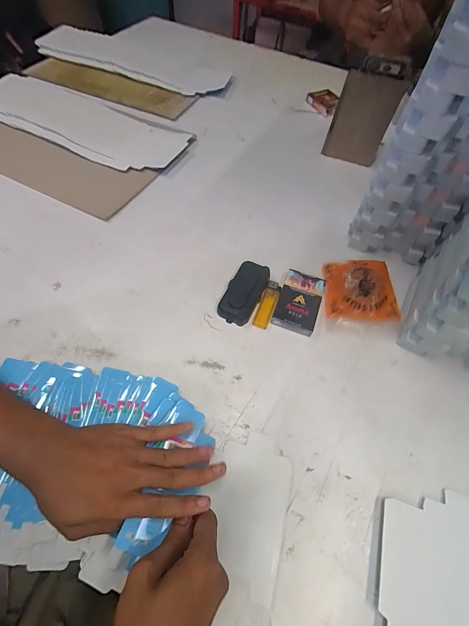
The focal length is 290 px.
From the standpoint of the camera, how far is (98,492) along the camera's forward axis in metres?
0.255

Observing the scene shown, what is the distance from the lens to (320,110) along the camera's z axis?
27.97 inches

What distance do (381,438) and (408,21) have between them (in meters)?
0.903

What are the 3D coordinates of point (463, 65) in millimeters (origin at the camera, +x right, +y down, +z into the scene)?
(222, -240, 280)

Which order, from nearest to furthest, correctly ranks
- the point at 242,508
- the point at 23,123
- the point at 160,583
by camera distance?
the point at 160,583
the point at 242,508
the point at 23,123

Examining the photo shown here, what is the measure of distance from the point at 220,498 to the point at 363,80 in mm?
668

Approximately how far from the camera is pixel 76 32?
32.65 inches

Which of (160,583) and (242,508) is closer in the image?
(160,583)

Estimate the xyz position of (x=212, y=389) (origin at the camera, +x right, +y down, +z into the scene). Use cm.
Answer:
(-2.8, 10.0, 37.3)

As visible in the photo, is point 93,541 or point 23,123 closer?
point 93,541

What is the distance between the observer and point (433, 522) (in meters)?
0.303

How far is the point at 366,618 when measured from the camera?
0.877 feet

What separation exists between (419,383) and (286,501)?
240 millimetres

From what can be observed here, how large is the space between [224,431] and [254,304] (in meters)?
0.180

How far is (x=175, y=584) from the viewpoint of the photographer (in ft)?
0.687

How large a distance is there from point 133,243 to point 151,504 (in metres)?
0.385

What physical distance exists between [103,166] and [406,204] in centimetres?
56.4

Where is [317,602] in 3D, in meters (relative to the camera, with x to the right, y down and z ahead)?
(0.081, 0.282, 0.274)

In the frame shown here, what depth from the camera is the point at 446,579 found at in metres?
0.278

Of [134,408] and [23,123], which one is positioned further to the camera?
[23,123]

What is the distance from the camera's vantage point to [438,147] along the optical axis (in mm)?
348

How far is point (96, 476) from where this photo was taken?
0.262 metres

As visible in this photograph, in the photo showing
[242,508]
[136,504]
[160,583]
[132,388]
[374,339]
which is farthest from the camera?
[374,339]
